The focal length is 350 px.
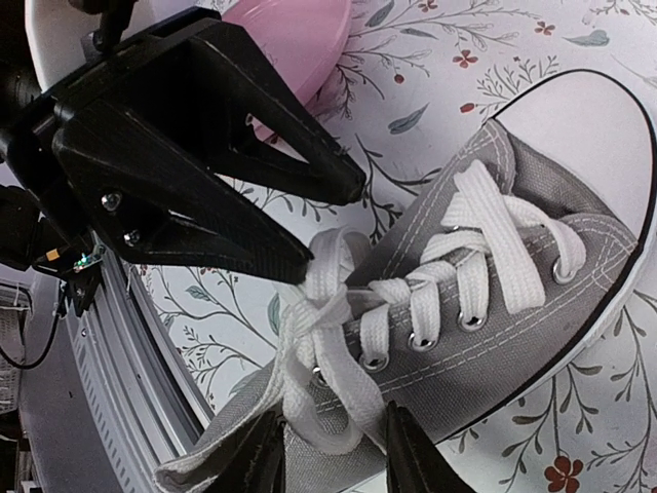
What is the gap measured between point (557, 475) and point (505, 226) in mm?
110

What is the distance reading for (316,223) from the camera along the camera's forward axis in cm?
19.6

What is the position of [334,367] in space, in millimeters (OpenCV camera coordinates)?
(1, 32, 87)

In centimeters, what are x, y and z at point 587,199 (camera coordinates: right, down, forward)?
(8.2, -1.4, 9.0)

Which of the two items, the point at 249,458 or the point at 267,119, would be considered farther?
the point at 267,119

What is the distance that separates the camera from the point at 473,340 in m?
0.099

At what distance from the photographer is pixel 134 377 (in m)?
0.257

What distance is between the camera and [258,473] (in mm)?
66

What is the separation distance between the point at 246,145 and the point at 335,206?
0.068 meters

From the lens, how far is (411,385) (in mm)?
103

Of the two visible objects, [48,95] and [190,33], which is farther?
[190,33]

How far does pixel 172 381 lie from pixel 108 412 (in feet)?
0.401

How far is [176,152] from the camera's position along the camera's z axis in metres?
0.084

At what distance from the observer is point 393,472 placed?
0.261 feet

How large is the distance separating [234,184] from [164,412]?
180mm

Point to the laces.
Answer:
(482, 257)

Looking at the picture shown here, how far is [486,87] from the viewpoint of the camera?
0.162m

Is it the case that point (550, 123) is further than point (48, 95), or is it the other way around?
point (550, 123)
